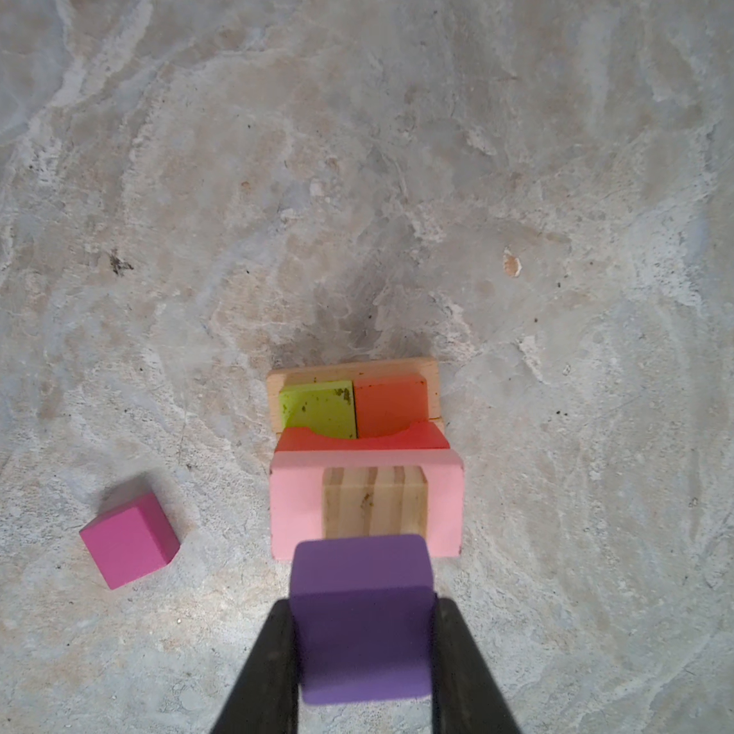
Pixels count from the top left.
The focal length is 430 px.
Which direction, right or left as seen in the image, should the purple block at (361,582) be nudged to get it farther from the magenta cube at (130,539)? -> right
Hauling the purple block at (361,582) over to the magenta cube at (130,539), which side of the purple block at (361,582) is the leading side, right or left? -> left
